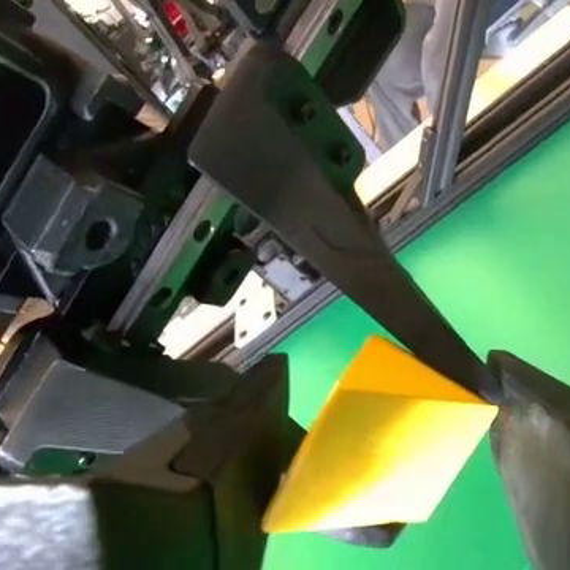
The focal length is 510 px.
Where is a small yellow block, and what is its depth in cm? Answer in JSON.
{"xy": [399, 426], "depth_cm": 9.1}
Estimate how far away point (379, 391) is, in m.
0.087
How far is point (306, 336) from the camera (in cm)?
43.3
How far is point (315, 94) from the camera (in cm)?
12.0
